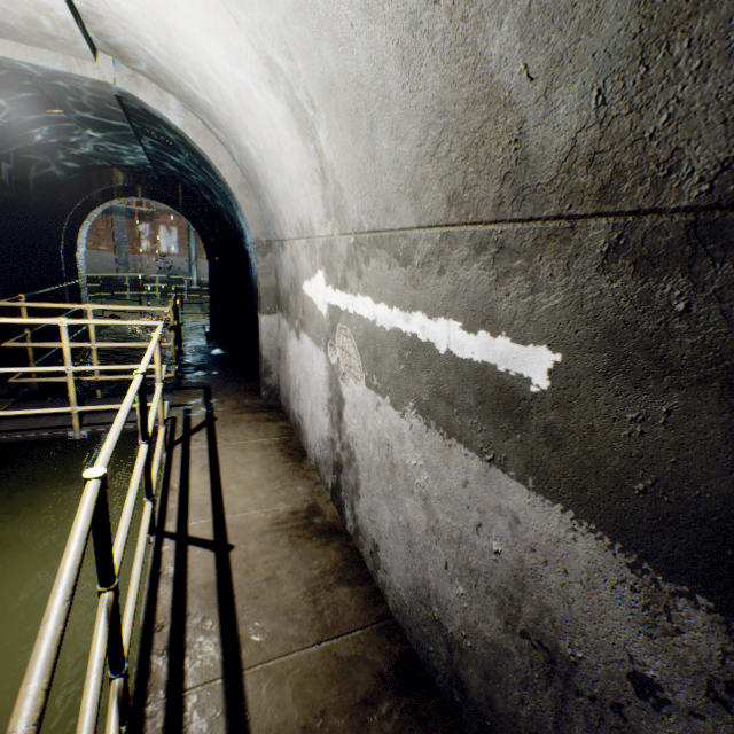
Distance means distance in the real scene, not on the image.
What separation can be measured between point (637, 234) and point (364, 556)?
2.55 meters

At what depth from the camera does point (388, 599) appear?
233 centimetres

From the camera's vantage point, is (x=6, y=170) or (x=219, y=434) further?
(x=6, y=170)

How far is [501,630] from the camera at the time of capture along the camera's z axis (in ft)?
4.90

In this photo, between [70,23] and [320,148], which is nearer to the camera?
[320,148]

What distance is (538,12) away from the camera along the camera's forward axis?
90 cm

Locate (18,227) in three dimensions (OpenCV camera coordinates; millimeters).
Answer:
(-8143, -3260, 8586)

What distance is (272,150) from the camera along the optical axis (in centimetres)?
311

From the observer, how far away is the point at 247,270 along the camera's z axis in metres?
7.82

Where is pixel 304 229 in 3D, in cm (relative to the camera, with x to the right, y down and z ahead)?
(-57, -124, 332)

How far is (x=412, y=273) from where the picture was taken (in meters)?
1.80

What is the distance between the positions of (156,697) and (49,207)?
37.6ft

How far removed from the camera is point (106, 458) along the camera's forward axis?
1.45 m

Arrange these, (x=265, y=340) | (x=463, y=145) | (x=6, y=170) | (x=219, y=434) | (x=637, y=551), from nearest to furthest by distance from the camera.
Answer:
1. (x=637, y=551)
2. (x=463, y=145)
3. (x=219, y=434)
4. (x=265, y=340)
5. (x=6, y=170)

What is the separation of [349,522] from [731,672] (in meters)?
2.34

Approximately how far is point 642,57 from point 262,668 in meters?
2.74

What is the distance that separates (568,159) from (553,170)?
49 mm

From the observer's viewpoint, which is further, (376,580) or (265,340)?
(265,340)

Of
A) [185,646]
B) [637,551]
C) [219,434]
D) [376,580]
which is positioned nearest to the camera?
[637,551]

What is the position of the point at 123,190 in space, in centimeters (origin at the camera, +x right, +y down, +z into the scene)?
(-642, -464, 967)

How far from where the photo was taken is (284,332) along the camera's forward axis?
478 cm

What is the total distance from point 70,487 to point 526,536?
552cm

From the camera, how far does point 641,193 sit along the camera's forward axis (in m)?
0.87
